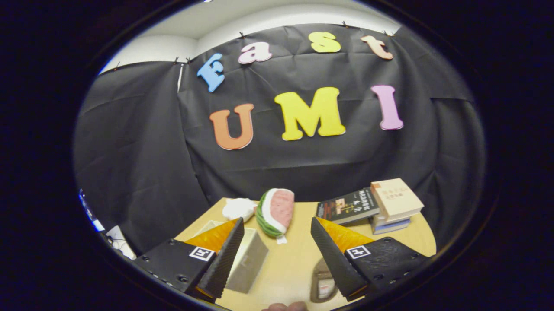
what depth is the storage box @ (246,259) at
I need it in inches.
10.0 inches
camera to the surface at (343,110) distance pls
I need it in inches.
26.0 inches
How far apart are the storage box @ (246,259) and the surface at (247,65) in real space, point to point? I need it in inches.
44.1 inches
What distance separates the surface at (284,165) from the camera? I need it in inches.
32.3 inches
Please report the distance between the lens and the surface at (175,215). I need it in inches.
30.3 inches
At what distance from the camera does the surface at (348,109) appear? I need it in inches.
25.6 inches
Checking: how far is the surface at (247,65) from my camera right now? I need it in inches.
28.0 inches
What's the z-distance of the surface at (291,210) from the camera? I need it in inches.
22.5 inches
